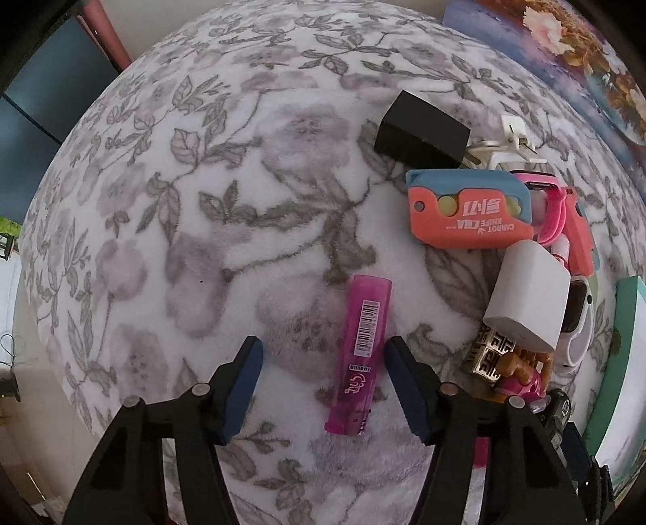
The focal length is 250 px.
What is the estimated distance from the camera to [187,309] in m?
0.130

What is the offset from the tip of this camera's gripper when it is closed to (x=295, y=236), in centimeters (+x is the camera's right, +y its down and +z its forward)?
(-1.4, -5.7, 0.3)

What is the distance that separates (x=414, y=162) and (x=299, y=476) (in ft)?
0.652

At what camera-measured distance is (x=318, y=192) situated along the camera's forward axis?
0.453 ft

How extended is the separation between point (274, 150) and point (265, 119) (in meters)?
0.035

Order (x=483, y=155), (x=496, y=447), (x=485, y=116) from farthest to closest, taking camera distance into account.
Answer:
(x=485, y=116) → (x=483, y=155) → (x=496, y=447)

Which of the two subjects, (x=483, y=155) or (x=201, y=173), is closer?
(x=483, y=155)

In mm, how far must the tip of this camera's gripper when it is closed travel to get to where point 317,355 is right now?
10

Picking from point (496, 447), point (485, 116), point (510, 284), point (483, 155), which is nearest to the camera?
point (496, 447)

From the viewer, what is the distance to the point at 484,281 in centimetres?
12.3

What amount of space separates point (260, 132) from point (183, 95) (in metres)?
0.130

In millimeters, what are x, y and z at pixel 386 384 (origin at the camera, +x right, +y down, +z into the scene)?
(33, 55, 117)

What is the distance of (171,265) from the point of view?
136mm

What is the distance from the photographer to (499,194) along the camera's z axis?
0.314 feet

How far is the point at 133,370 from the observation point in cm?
12.5

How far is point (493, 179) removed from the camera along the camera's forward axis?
0.097 metres

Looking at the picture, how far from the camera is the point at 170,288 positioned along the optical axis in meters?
0.134

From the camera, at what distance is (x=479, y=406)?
0.205 feet

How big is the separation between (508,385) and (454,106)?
0.665 ft

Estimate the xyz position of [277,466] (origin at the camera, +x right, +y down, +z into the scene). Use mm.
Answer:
(-25, 109, 111)

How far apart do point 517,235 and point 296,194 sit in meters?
0.125

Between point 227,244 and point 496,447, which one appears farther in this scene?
point 227,244

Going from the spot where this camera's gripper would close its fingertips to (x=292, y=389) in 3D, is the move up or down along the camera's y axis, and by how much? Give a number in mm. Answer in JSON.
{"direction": "down", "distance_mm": 24}

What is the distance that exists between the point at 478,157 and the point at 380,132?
6.7 centimetres

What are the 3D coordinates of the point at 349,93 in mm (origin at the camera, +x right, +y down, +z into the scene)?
(21, -142, 152)

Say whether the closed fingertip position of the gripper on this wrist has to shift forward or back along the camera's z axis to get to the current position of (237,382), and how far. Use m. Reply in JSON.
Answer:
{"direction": "back", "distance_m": 0.053}

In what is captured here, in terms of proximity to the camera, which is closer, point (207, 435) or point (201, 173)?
point (207, 435)
